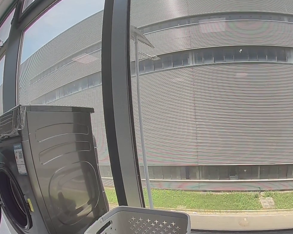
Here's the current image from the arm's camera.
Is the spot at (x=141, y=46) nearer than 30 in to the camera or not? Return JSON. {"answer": false}
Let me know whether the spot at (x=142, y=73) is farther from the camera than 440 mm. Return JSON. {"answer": true}
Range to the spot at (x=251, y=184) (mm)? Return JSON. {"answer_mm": 678}
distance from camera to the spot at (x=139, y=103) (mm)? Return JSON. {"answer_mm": 973}
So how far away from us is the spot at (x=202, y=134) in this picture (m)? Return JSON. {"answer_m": 0.800}
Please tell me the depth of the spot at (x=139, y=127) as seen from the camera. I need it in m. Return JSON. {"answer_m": 0.964}
